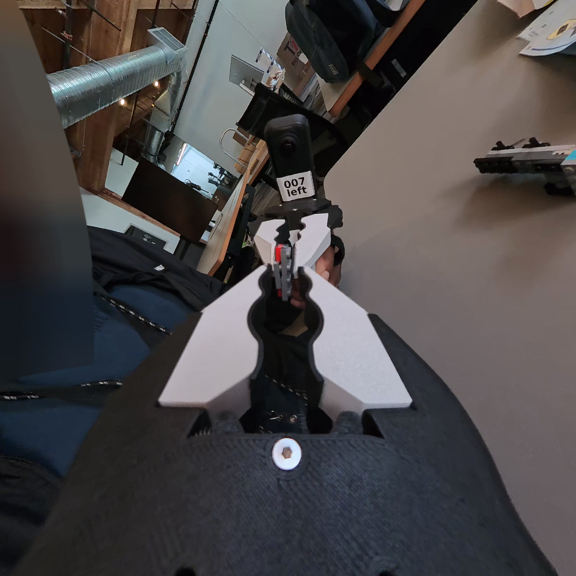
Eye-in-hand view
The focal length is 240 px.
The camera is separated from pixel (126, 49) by 3.53 metres.
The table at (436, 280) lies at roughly 0.22 metres from the camera.
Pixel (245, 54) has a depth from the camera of 4.88 metres.
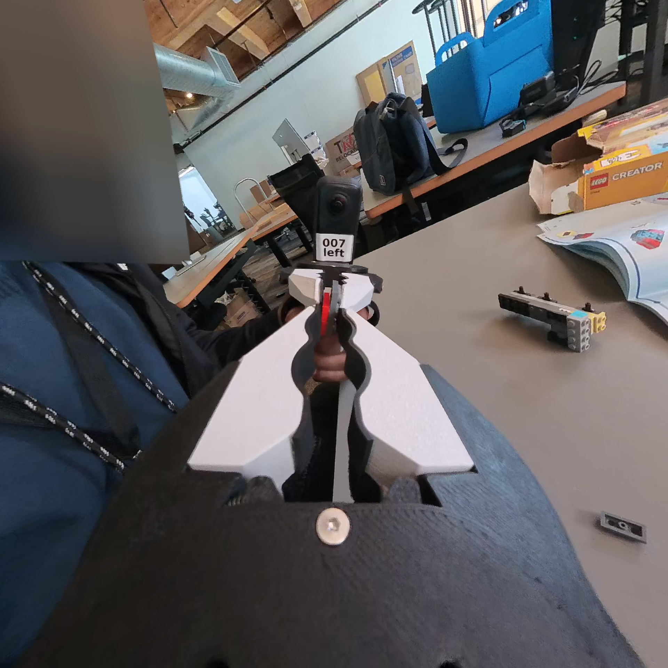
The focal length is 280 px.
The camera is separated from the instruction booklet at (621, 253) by 0.23 metres.
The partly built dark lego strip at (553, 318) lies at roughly 0.23 metres from the camera.
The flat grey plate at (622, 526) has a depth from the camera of 0.14 metres.
